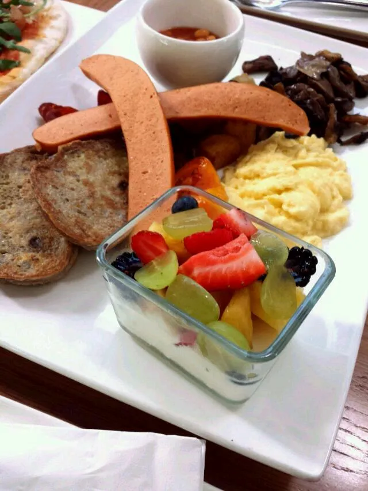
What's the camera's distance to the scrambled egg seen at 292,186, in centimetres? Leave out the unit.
42.3
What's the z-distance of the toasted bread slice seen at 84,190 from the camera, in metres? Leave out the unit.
0.423
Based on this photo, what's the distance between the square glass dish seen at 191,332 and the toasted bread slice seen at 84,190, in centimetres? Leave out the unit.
14.4
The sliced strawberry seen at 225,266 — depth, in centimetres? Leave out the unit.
32.0
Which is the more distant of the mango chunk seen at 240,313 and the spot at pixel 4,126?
spot at pixel 4,126
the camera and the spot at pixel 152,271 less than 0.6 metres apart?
yes
